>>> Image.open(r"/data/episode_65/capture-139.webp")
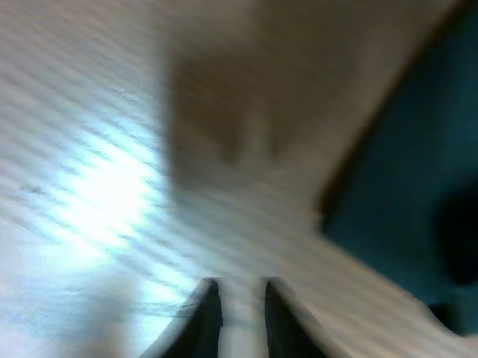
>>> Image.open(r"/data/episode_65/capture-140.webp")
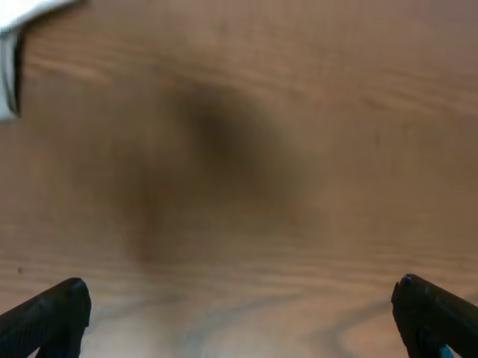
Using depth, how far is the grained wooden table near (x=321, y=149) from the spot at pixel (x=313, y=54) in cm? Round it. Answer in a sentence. The segment joining the grained wooden table near (x=321, y=149) and the spot at pixel (x=313, y=54) has a length of 11 centimeters.
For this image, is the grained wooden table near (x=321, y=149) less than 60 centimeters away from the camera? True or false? true
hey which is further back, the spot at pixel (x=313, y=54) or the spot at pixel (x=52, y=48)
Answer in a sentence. For the spot at pixel (x=313, y=54) versus the spot at pixel (x=52, y=48), the deeper object is the spot at pixel (x=313, y=54).
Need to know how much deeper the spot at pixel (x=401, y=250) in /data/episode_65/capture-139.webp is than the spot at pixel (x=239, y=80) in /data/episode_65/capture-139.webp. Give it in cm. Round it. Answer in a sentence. The additional distance from the camera to the spot at pixel (x=401, y=250) in /data/episode_65/capture-139.webp, beyond the spot at pixel (x=239, y=80) in /data/episode_65/capture-139.webp, is 3 centimeters.
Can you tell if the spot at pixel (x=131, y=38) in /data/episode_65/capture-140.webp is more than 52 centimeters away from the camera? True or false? false
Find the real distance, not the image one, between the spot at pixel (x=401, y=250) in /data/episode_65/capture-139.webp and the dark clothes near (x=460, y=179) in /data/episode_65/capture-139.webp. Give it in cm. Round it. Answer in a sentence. The spot at pixel (x=401, y=250) in /data/episode_65/capture-139.webp and the dark clothes near (x=460, y=179) in /data/episode_65/capture-139.webp sit about 4 centimeters from each other.
